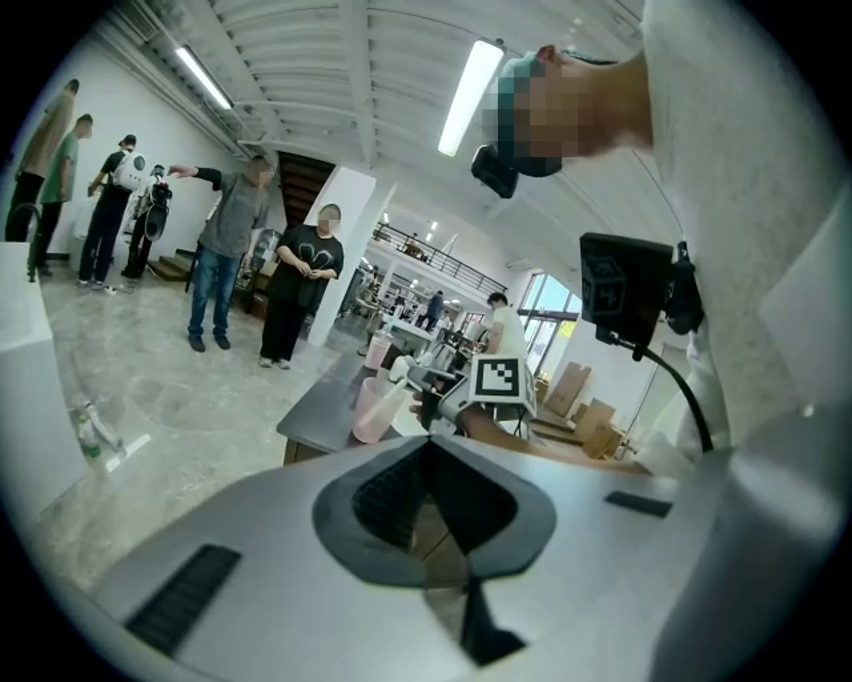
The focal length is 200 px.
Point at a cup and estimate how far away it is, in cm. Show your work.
Pixel: (374, 408)
Edges: (357, 403), (392, 420)
Apparent size = √((392 − 357)² + (420 − 403)²) = 39 px
Actual size ≈ 6.7 cm
Depth = focal length × actual size ÷ apparent size = 200 × 6.7 ÷ 39 = 34.4 cm
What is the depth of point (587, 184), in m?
1.303
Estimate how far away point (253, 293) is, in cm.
227.3
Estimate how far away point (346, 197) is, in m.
2.507
